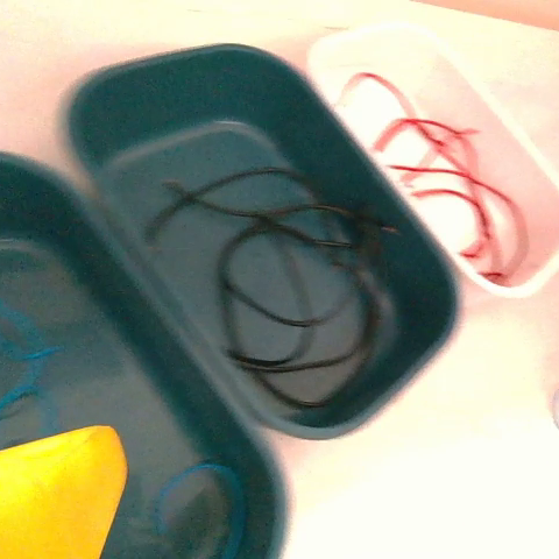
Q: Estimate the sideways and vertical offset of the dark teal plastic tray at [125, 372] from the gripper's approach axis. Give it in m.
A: You'd move 0.125 metres left and 0.085 metres down.
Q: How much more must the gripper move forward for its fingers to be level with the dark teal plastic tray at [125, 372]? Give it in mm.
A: 136 millimetres ahead.
